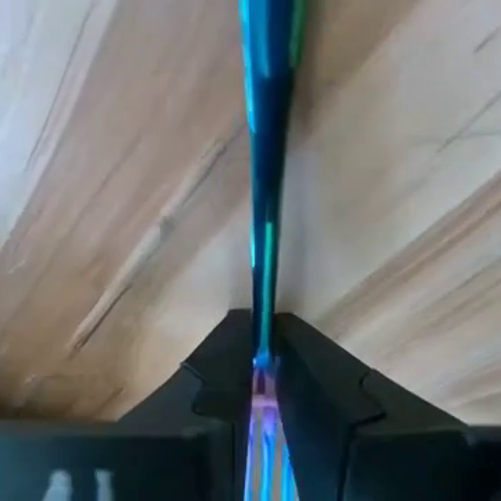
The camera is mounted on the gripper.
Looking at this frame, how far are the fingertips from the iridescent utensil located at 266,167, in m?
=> The gap is 0.044 metres.
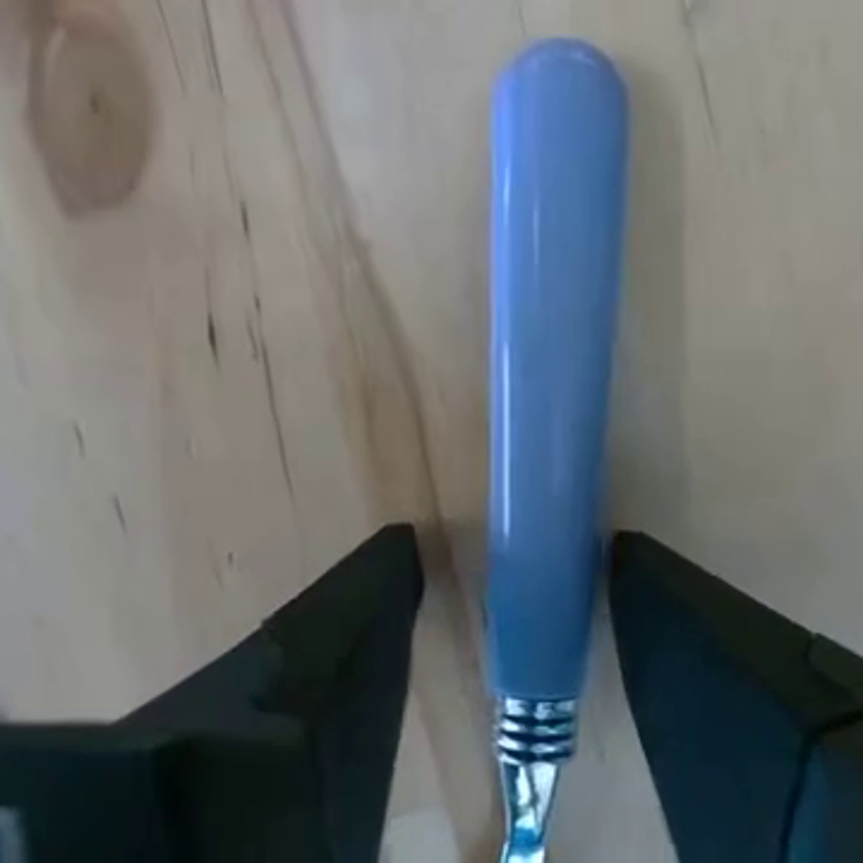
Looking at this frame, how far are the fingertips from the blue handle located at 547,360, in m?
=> The gap is 0.031 metres.
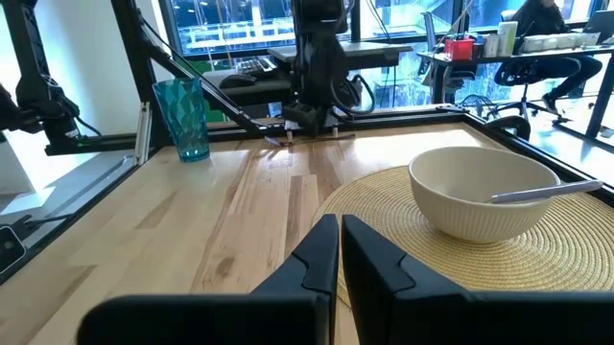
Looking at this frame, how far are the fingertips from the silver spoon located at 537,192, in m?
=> The gap is 0.275 metres.
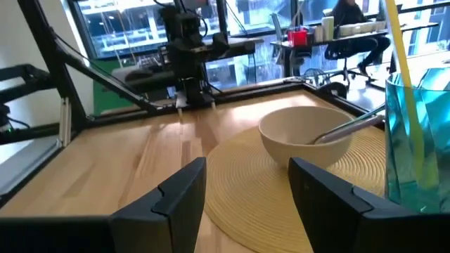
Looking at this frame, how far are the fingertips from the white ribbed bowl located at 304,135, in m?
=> The gap is 0.345 metres.
